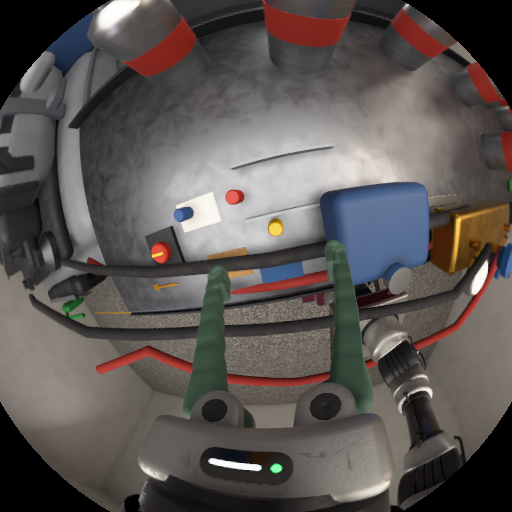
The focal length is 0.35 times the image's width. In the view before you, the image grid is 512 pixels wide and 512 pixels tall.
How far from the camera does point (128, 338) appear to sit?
35.3 centimetres

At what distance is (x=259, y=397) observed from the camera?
2290 mm

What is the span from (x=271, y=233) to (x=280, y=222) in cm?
3.6

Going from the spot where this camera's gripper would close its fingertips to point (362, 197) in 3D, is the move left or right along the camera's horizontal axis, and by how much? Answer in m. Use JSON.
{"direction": "right", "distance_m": 0.190}

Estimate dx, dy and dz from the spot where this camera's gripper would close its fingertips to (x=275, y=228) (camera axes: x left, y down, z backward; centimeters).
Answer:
(-2.9, -7.5, -26.0)

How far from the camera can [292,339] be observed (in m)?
1.717

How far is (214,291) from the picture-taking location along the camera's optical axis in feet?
0.435

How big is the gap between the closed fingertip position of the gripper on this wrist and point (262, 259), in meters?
0.303

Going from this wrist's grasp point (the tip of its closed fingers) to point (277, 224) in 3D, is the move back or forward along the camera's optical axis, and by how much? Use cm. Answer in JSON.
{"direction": "forward", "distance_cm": 25.6}

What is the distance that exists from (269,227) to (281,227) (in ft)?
0.097

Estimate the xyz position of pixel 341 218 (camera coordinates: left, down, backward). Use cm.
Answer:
(-16.8, -7.4, -31.6)

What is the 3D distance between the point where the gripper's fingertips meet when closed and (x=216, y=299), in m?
0.073

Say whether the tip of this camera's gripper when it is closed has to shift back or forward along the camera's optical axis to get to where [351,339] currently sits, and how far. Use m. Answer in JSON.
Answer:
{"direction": "back", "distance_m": 0.115}

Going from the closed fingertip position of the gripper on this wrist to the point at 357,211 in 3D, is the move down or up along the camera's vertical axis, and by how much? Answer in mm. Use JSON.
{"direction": "up", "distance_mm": 95}

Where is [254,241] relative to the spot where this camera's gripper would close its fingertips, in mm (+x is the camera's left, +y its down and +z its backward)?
(24, -50, -340)

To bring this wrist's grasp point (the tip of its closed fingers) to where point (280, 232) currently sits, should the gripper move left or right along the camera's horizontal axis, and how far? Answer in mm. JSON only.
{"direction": "right", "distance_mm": 41}

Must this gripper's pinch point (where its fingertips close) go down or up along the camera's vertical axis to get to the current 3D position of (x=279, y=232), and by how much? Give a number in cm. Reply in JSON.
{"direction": "up", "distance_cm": 6.6}

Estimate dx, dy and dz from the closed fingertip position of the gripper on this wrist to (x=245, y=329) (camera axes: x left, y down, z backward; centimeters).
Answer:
(4.7, 18.6, -26.7)

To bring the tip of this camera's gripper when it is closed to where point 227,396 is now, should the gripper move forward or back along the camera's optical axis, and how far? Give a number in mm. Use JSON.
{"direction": "back", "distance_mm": 126}

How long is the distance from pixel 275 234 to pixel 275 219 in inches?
1.86
